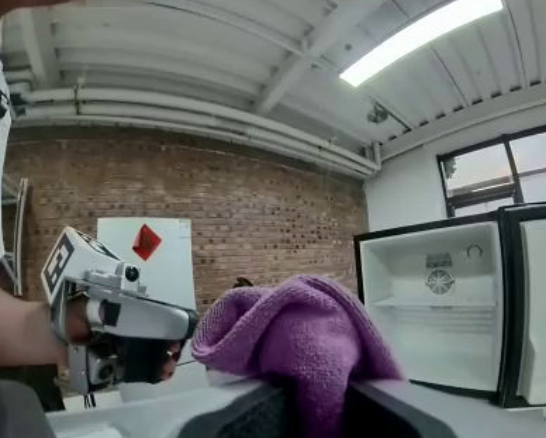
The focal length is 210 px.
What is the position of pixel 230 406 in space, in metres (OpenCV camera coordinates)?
(-0.018, 0.063, 0.056)

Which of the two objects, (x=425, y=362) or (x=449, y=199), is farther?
(x=449, y=199)

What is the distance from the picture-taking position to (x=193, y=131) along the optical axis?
6.191 ft

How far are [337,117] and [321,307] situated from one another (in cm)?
257.1

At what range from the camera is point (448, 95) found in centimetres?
163.2

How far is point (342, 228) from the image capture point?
2616mm

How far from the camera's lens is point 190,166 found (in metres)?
1.91

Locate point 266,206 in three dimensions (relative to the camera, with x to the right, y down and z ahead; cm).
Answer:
(-6.4, -12.8, 217.6)

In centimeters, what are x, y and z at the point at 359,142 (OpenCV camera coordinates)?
(110.8, -106.1, 270.6)

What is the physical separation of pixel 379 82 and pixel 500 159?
5.223 ft

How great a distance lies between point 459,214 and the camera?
1.94 metres

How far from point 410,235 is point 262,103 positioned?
183.7cm

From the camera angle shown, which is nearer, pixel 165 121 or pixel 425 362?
pixel 425 362

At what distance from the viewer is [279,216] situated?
221.7cm

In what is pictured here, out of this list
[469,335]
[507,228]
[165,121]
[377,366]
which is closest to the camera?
[377,366]

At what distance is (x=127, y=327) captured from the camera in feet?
0.46

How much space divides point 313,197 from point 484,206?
2.02 m

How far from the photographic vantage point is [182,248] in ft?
3.85

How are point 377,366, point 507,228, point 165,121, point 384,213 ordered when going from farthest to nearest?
point 384,213, point 165,121, point 507,228, point 377,366

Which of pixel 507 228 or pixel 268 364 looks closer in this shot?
pixel 268 364

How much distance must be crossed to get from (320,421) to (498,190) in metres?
2.86

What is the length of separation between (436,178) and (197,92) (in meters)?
2.70

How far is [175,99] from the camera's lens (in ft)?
5.04
